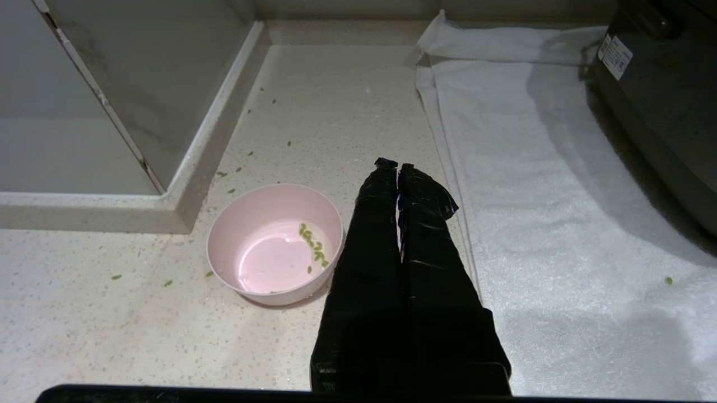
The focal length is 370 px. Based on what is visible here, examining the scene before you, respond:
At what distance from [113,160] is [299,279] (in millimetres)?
193

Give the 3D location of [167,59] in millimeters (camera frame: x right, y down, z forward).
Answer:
(-182, -141, 356)

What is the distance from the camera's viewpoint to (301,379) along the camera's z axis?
0.290m

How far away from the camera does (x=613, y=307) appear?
0.316 metres

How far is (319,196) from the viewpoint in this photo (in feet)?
1.160

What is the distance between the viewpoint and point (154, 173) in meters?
0.337

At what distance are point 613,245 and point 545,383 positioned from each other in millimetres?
162

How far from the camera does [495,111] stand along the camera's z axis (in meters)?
0.490

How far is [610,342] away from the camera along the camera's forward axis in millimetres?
298

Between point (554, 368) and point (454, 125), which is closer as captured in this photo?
point (554, 368)

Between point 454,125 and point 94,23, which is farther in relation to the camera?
point 454,125

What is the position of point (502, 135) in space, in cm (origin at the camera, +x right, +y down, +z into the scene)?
(18.3, -8.8, 46.1)

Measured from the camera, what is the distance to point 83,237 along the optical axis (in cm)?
37.6

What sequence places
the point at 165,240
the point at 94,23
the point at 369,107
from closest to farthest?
1. the point at 94,23
2. the point at 165,240
3. the point at 369,107

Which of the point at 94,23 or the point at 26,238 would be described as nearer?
the point at 94,23

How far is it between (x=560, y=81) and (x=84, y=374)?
634 mm

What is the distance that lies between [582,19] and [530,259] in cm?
47.1

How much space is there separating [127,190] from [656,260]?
50.5cm

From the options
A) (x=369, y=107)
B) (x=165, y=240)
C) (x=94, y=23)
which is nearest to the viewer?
(x=94, y=23)

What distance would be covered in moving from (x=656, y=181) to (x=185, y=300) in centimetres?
50.3

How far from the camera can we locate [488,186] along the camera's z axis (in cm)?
41.1

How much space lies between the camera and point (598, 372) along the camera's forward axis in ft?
0.934

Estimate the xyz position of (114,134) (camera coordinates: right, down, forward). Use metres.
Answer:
(-0.197, -0.058, 0.300)
